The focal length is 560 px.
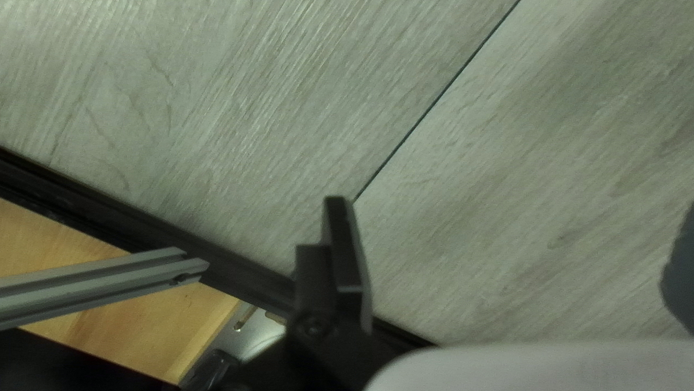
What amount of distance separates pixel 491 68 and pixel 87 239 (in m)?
0.277

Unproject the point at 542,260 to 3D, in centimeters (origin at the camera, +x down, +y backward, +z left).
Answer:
(4.6, -40.9, -13.5)

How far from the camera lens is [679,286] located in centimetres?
15.7

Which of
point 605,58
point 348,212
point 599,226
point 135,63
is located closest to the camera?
point 348,212

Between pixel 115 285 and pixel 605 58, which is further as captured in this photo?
pixel 605 58

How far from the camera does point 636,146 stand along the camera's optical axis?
0.362m

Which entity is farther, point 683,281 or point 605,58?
point 605,58

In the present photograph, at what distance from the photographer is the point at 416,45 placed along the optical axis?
1.029ft

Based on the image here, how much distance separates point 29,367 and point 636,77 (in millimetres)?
727

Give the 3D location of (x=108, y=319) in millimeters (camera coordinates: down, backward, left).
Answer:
(95, -412, 182)

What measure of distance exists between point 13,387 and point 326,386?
0.722 meters

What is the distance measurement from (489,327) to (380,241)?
124mm

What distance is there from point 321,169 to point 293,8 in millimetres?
99

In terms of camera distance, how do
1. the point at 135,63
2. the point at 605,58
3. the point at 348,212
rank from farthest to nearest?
1. the point at 605,58
2. the point at 135,63
3. the point at 348,212

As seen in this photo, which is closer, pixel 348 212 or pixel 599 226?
pixel 348 212

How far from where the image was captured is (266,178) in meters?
0.352

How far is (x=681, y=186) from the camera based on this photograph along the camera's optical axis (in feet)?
1.254

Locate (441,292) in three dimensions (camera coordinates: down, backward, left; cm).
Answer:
(7.1, -42.0, -6.8)

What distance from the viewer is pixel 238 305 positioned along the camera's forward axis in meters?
0.410

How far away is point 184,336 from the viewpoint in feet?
1.402

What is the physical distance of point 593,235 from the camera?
1.314 ft

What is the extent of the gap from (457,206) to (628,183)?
10.7 centimetres

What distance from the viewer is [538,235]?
0.396 meters
